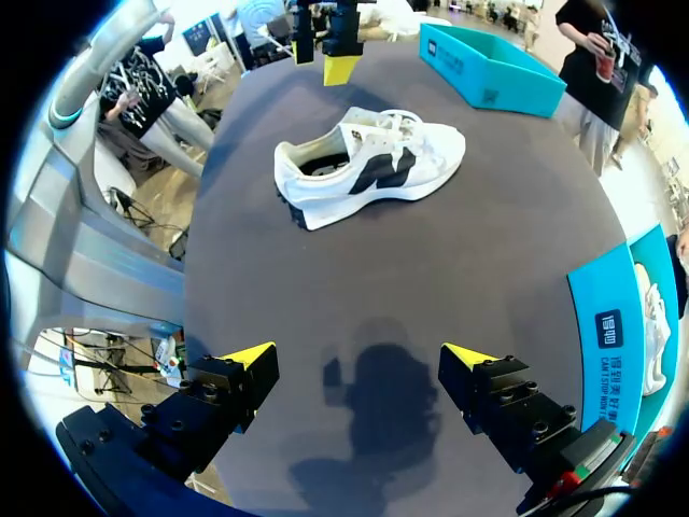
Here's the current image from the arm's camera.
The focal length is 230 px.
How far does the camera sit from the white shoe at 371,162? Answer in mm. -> 246
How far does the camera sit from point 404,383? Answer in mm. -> 244
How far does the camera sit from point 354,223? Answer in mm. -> 315
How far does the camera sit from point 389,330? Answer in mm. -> 266
